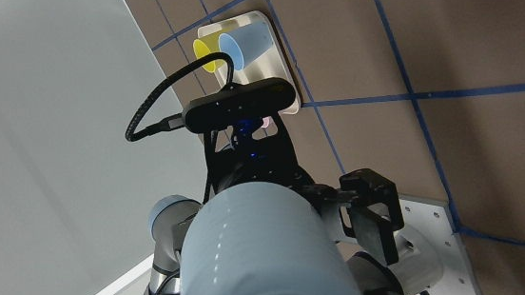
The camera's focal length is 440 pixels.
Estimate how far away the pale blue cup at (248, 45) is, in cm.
81.9
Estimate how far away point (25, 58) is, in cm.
186.8
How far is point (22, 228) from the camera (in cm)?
192.0
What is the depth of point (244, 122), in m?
0.34
